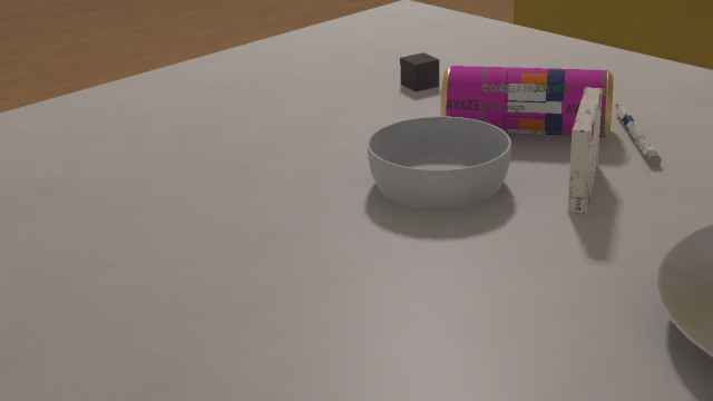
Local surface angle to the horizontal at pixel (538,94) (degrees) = 58
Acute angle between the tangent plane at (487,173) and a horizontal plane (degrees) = 87
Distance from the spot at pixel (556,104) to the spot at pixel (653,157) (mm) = 87
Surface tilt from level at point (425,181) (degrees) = 87
